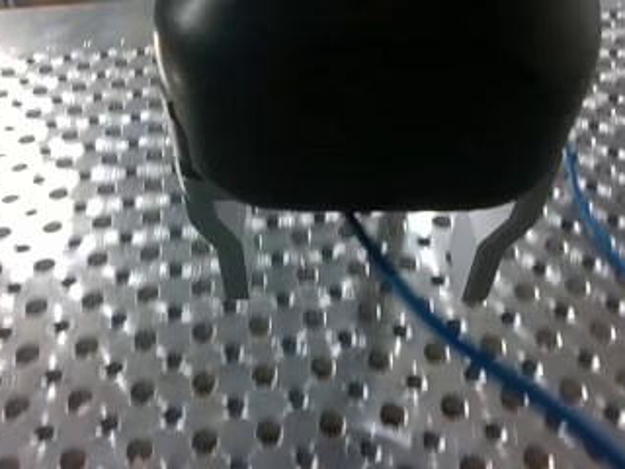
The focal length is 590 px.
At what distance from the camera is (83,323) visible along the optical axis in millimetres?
215

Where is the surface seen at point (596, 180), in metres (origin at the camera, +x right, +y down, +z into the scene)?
(0.126, -0.024, 0.264)

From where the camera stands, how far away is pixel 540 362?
0.202 m

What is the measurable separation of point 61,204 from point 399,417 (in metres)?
0.168

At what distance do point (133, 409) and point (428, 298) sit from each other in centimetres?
11.1

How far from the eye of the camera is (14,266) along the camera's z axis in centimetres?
23.3

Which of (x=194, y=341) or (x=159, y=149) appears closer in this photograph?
(x=194, y=341)

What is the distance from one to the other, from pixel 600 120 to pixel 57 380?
26.7cm

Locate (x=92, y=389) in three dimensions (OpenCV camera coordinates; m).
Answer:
(-0.073, 0.052, 0.197)

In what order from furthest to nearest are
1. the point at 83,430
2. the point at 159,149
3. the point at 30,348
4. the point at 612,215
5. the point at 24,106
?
the point at 24,106
the point at 159,149
the point at 612,215
the point at 30,348
the point at 83,430

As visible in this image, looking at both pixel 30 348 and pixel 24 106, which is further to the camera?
pixel 24 106

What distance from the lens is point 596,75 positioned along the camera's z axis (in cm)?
32.0

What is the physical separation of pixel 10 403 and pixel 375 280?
0.436ft

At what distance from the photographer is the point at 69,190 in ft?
0.860

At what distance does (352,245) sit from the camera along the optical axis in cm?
23.9

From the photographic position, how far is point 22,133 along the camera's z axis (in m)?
0.289

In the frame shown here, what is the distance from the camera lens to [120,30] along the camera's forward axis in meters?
0.354
